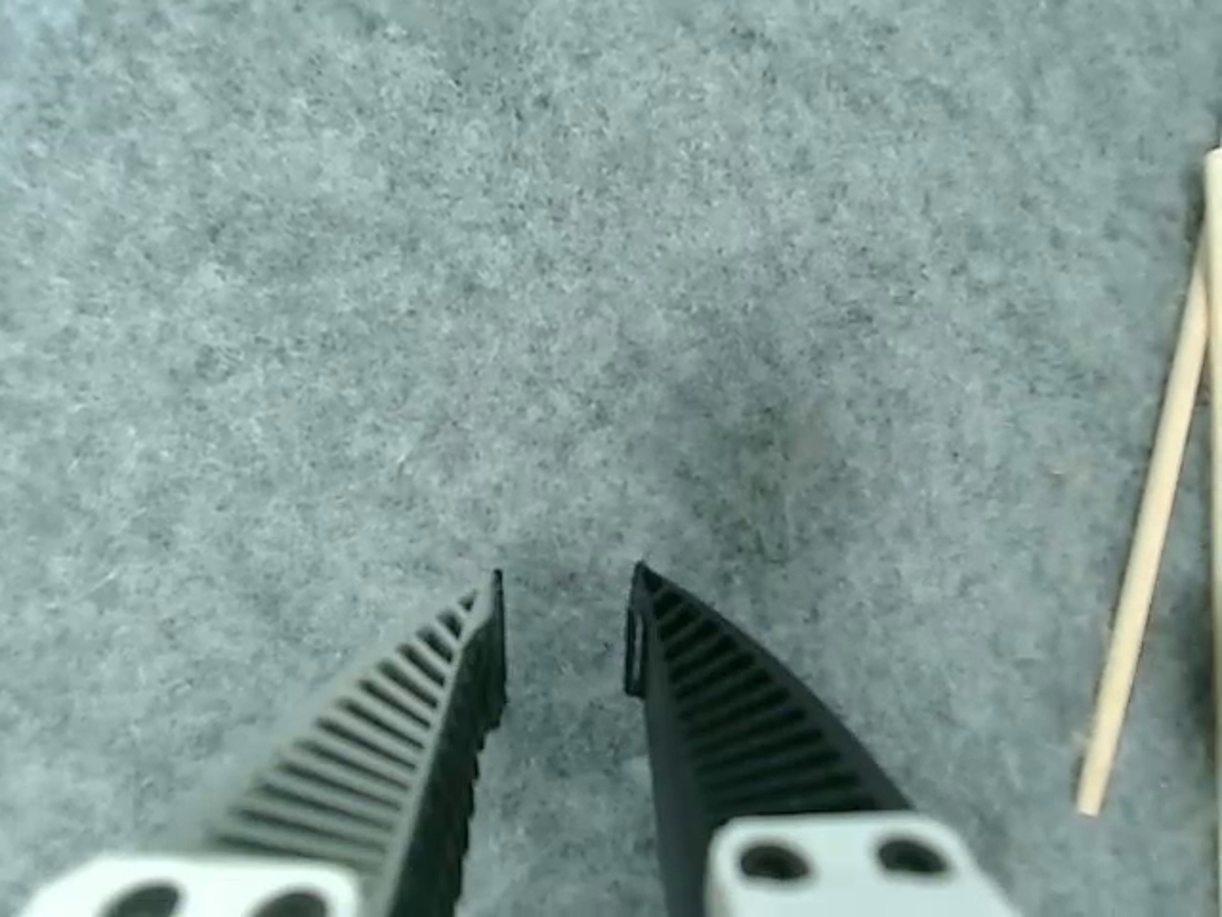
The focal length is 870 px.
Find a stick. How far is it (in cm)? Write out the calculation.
Location: (1190, 348)
Edges: (1087, 814), (1204, 287)
Span in pixels = √((1204 - 1087)² + (814 - 287)²) = 540 px
Physical span ≈ 10.4 cm
Distance = focal length · physical span / span in pixels = 870 · 10.4 / 540 = 16.8 cm
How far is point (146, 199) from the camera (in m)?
0.13
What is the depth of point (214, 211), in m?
0.14
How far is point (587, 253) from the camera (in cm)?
14.9
